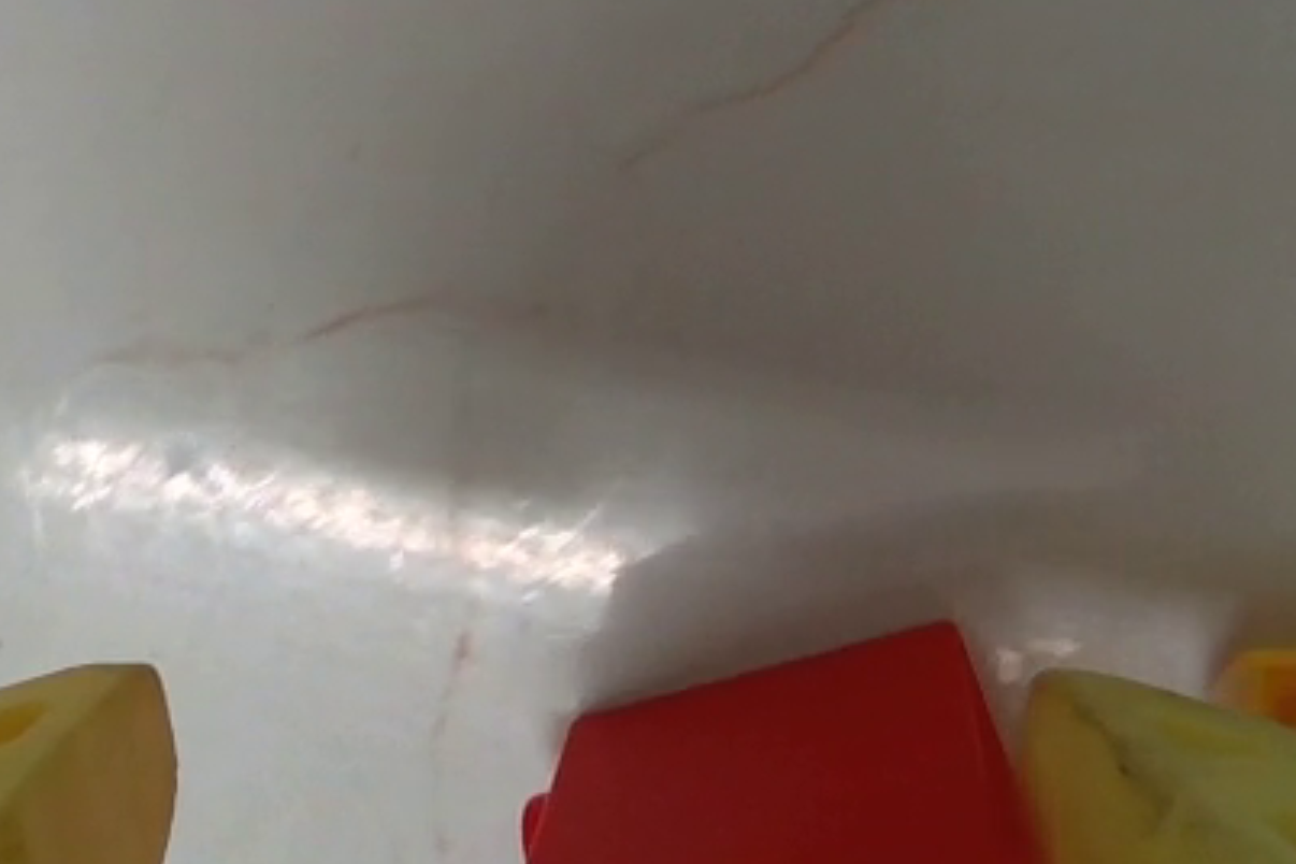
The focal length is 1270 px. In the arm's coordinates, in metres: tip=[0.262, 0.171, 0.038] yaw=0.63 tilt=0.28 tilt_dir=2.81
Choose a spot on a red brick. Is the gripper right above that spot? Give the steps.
Red brick: pixel (794, 859)
Going straight down, the gripper lands at: (638, 576)
Gap right in the image: about 0.015 m
Gap up in the image: about -0.011 m
Image right, in the arm's axes = (cos(yaw), sin(yaw)) = (cos(0.63), sin(0.63)) = (0.808, 0.589)
Image up, in the arm's axes = (-sin(yaw), cos(yaw)) = (-0.589, 0.808)
Move = gap right * image right + gap up * image up = 0.015 * (0.808, 0.589) + (-0.011) * (-0.589, 0.808) = (0.019, 0.000) m
New position = tip + move = (0.262, 0.171) + (0.019, 0.000) = (0.281, 0.171) m
Distance to move = sqrt(0.019^2 + 0.000^2) = 0.019 m
Lined up (within 0.02 m)? 0.019 < 0.02, so yes
